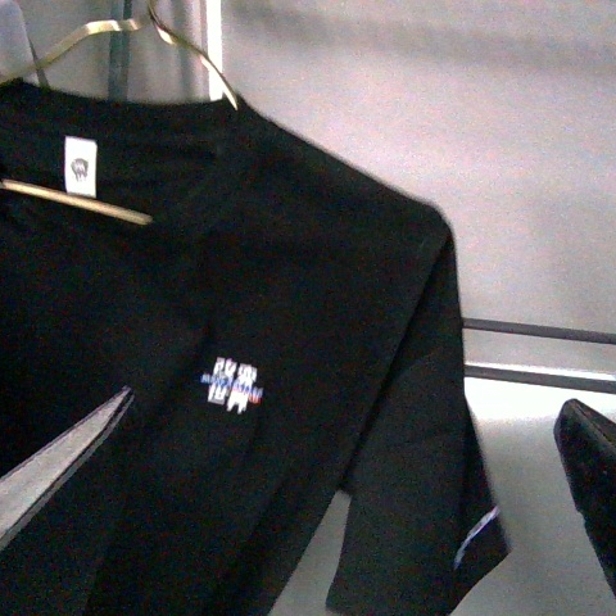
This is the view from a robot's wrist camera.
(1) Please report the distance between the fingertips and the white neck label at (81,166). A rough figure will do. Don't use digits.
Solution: Twenty-five centimetres.
